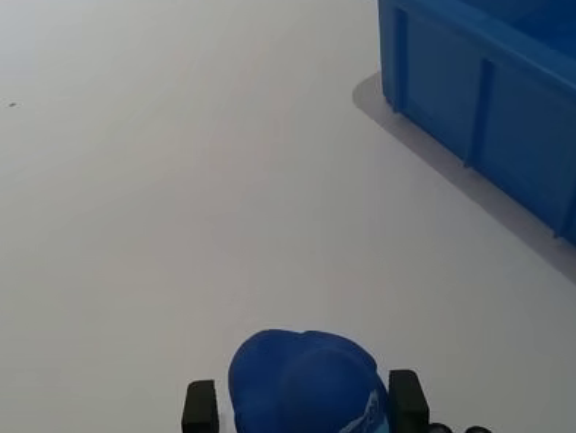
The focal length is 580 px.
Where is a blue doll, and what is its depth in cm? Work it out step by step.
Pixel: (310, 416)
Edges: (234, 414), (386, 414)
Span in the image = 386 - 234 = 152 px
Actual span ≈ 4.4 cm
Distance = focal length × actual span / span in the image = 580 × 4.4 / 152 = 16.8 cm
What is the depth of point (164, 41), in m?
0.341
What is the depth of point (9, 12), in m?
0.396
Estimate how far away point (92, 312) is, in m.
0.223
